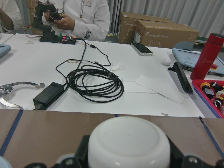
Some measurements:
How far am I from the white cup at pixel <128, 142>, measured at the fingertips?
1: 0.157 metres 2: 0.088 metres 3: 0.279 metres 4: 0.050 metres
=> 4
